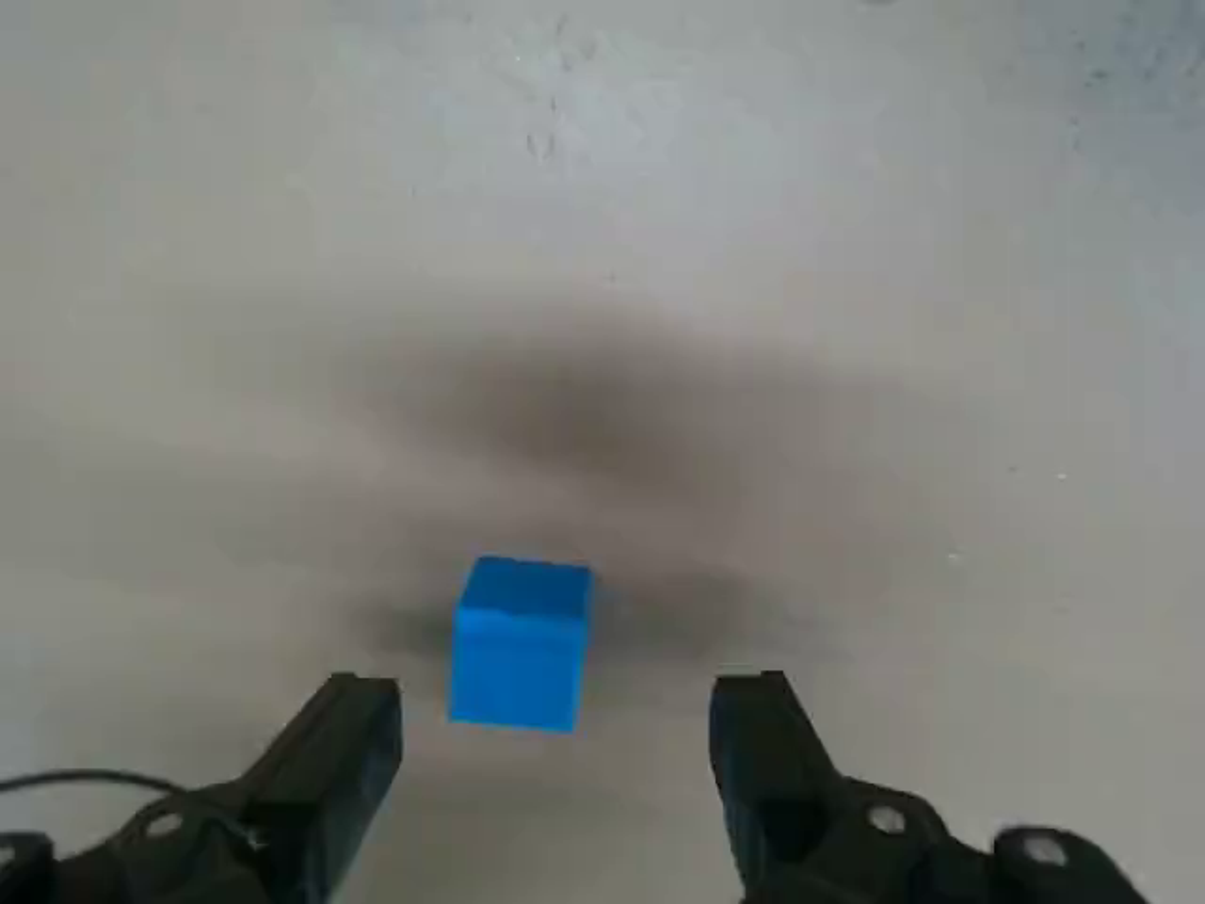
how wide would u say the blue magnetic block near [522, 639] is
~3.4 centimetres
